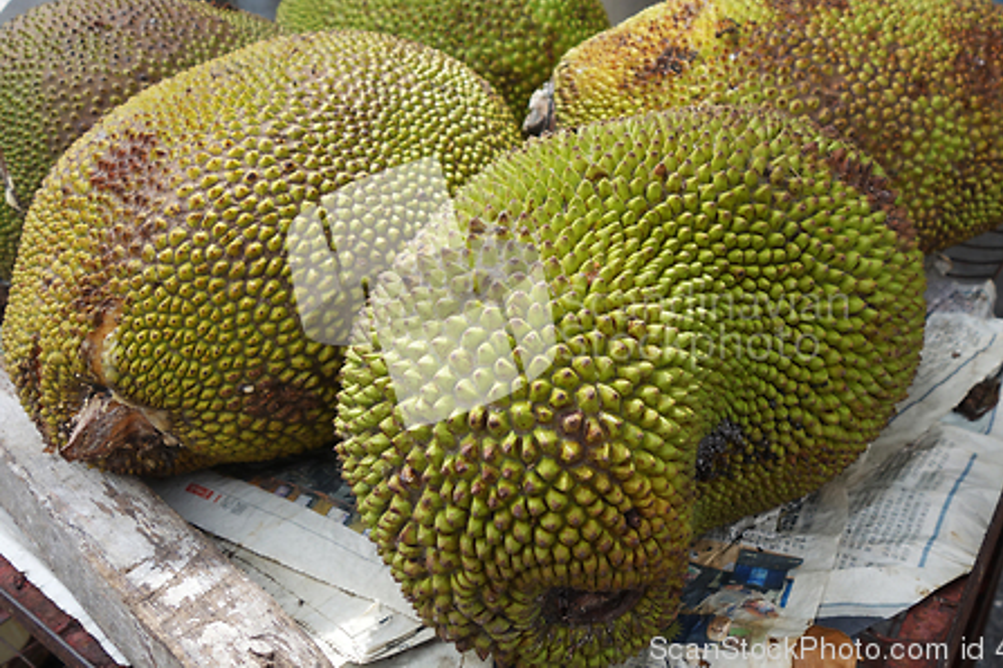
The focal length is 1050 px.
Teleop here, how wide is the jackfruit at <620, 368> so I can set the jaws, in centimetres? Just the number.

25.3

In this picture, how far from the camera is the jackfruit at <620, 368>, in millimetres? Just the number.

589

